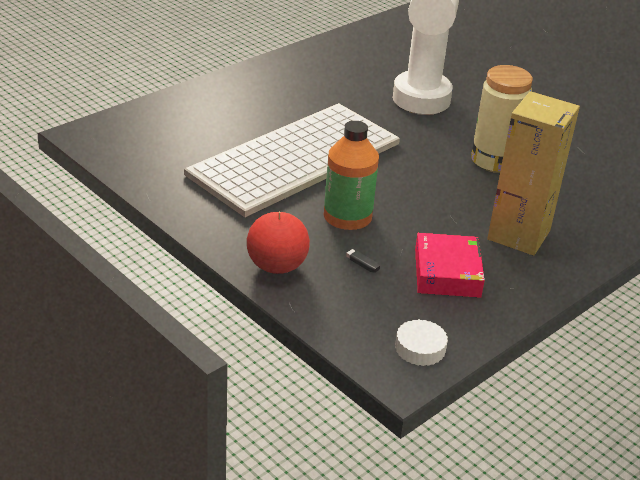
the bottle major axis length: 15 centimetres
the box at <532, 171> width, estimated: 8 centimetres
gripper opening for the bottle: 6 centimetres
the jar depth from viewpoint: 147 centimetres
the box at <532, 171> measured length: 20 centimetres
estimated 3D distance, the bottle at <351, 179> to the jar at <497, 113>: 26 centimetres
